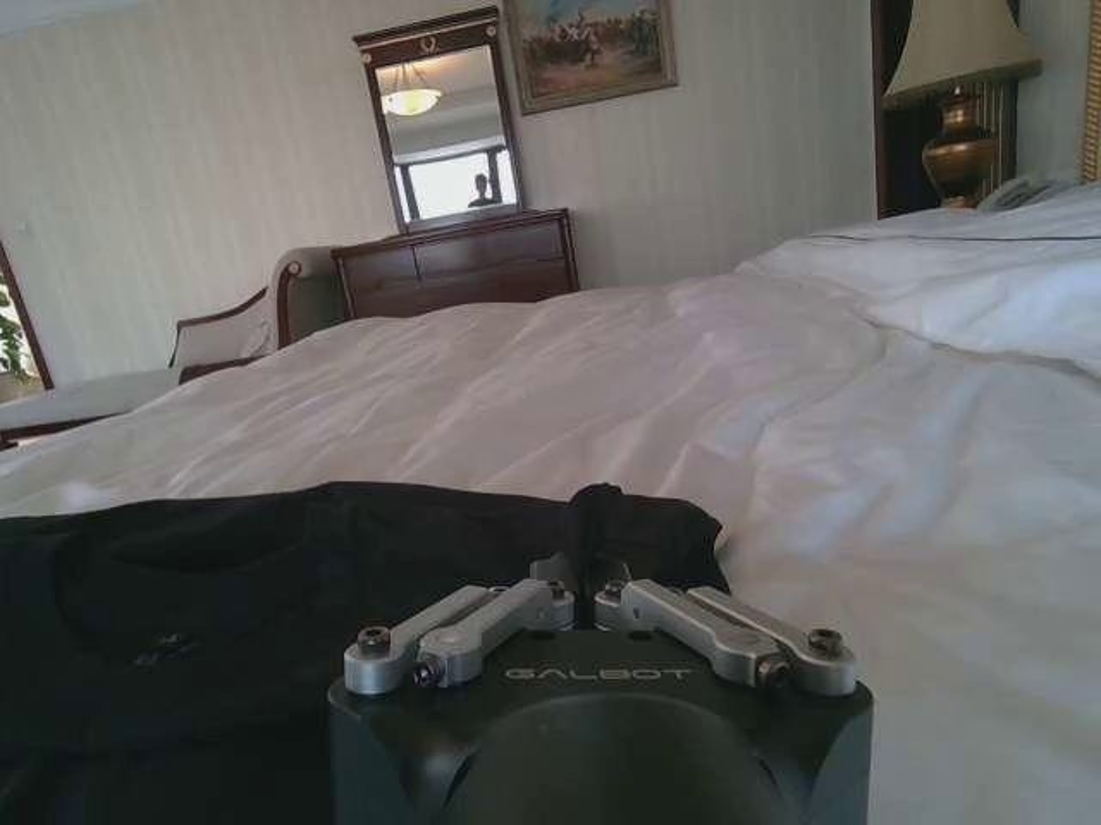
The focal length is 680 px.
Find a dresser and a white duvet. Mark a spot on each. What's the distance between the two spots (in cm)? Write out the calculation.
Dresser: pixel (513, 258), depth ≈ 318.3 cm
White duvet: pixel (873, 399), depth ≈ 49.4 cm
Gap across the image ≈ 83.4 cm
Depth gap = 318.3 − 49.4 = 268.9 cm
Straight-line distance = √(gap across the image² + depth gap²) = √(83.4² + 268.9²) = 281.5 cm
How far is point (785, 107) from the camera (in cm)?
336.4
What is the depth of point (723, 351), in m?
0.762
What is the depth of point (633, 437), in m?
0.555
